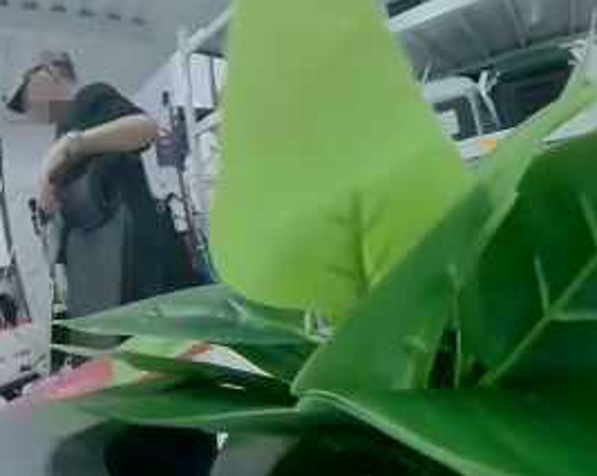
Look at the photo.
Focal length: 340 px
Between point [573, 65] and point [171, 50], which is at greater depth?
Answer:
That would be point [171, 50].
What's the camera's distance to point [101, 271]?
Answer:
82.0 cm from the camera.
how far point [475, 27] from point [90, 280]
Answer:
Best guess: 138.6 cm.
Give me the range from the camera to point [184, 130].
Answer:
About 210.4 cm from the camera.
How far is point [101, 271] from point [184, 130]?
Answer:
Roughly 149.9 cm in a straight line.
Could you figure out which of point [439, 5] and point [475, 27] is farther away?
Answer:
The more distant is point [475, 27].
Point [90, 280] closer than 150 cm to the lens? Write 1 for yes and 0 for no.
Answer:
1
